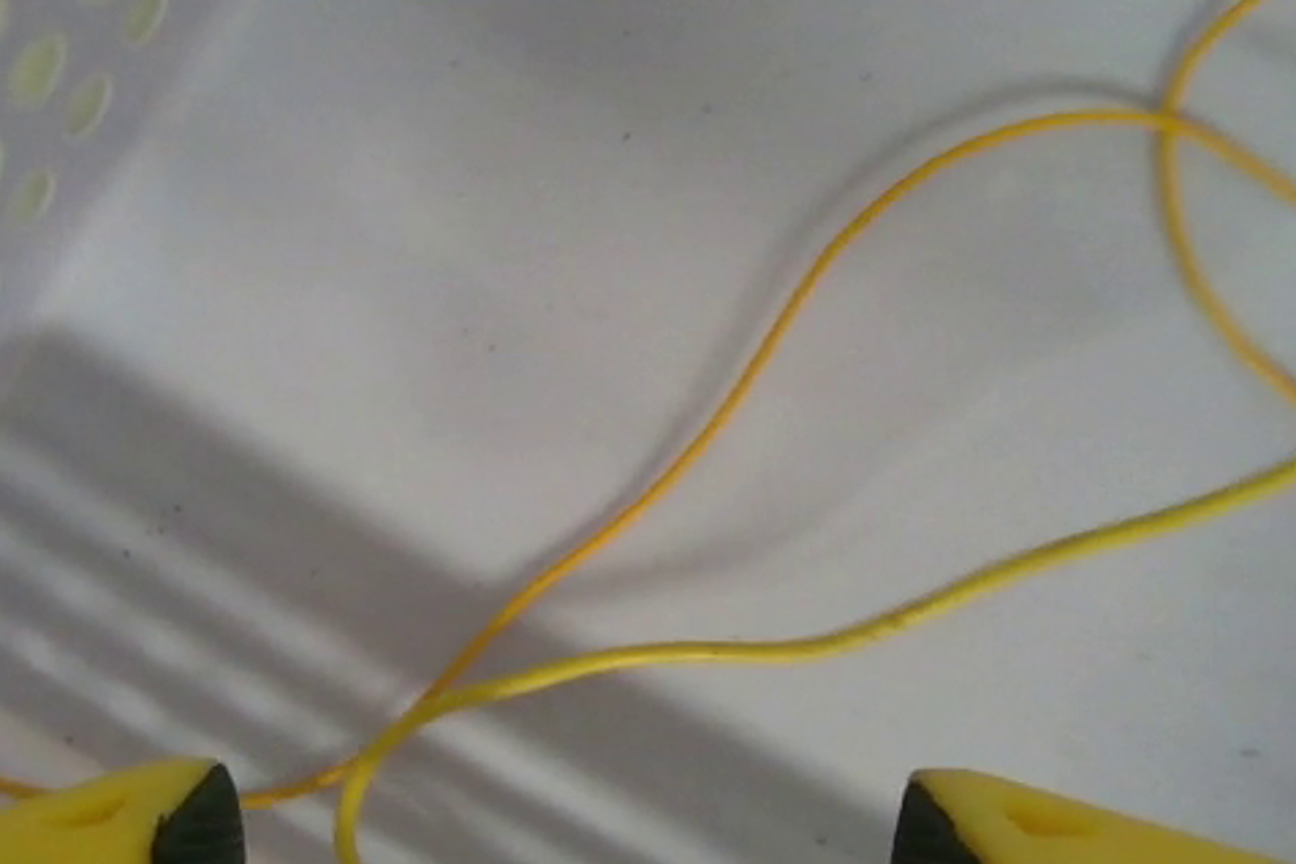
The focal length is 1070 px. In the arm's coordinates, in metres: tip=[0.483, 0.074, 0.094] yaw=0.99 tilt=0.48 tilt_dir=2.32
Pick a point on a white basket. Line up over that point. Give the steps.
White basket: at (156, 457)
Going straight down, the gripper lands at: (506, 650)
Gap right in the picture ≈ -0.054 m
Gap up in the picture ≈ 0.029 m
Picture right, in the arm's axes = (cos(yaw), sin(yaw)) = (cos(0.99), sin(0.99)) = (0.549, 0.836)
Picture up, in the arm's axes = (-sin(yaw), cos(yaw)) = (-0.836, 0.549)
Move = gap right * picture right + gap up * picture up = -0.054 * (0.549, 0.836) + 0.029 * (-0.836, 0.549) = (-0.054, -0.029) m
New position = tip + move = (0.483, 0.074) + (-0.054, -0.029) = (0.429, 0.045) m
Distance to move = sqrt((-0.054)^2 + (-0.029)^2) = 0.061 m
Already lined up (within 0.02 m)? 0.061 >= 0.02, so no
